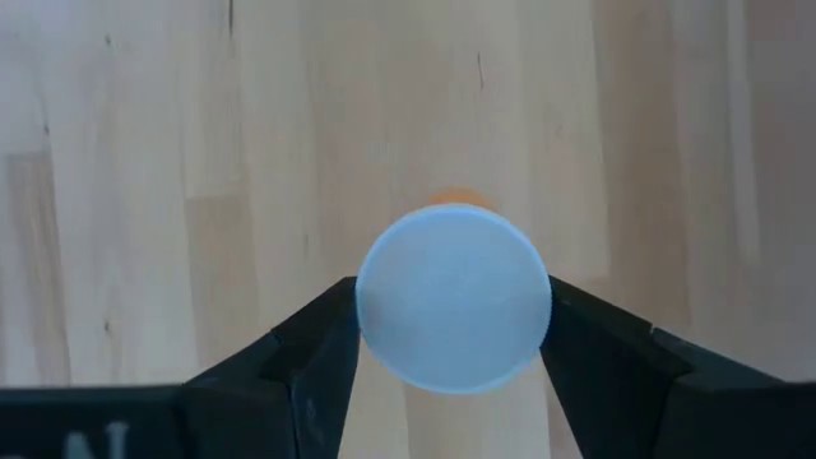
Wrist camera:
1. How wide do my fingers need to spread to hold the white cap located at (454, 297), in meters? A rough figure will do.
0.04 meters or so.
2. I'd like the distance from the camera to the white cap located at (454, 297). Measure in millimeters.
About 90 millimeters from the camera.
